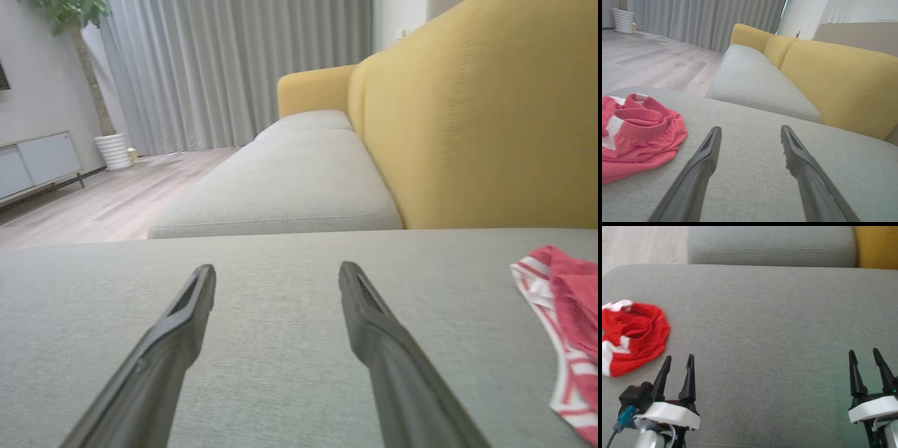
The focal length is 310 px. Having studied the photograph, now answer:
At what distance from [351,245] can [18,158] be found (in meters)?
2.69

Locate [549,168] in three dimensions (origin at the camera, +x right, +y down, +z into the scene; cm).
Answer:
(36.8, -8.1, 47.9)

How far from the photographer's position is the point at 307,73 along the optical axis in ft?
9.07

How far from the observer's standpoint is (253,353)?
0.749 feet

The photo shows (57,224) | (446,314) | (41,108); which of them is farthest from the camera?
(41,108)

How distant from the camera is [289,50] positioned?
3.44m

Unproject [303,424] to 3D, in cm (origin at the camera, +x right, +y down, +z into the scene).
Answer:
(0.3, 12.2, 17.7)

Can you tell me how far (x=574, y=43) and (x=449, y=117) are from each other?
0.17 meters

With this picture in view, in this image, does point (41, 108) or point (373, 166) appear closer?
point (373, 166)

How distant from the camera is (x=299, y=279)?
1.039ft

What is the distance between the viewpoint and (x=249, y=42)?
3430mm

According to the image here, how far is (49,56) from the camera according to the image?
8.888ft

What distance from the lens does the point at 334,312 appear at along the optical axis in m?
0.27

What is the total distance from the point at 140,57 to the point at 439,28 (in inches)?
156.27

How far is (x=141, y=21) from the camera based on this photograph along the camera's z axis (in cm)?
337.8

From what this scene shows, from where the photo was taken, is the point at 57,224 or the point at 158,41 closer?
the point at 57,224

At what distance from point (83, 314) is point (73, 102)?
11.845 feet

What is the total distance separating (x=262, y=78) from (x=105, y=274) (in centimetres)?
361.5

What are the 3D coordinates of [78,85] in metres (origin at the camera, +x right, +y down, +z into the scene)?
(-2.250, -1.432, 3.027)

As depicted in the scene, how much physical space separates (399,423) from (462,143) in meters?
0.51

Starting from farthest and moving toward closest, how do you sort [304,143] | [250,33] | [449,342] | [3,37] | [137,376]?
[250,33]
[3,37]
[304,143]
[449,342]
[137,376]

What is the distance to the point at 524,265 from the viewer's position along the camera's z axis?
0.28 meters

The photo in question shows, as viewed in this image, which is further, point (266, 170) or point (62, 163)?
point (62, 163)
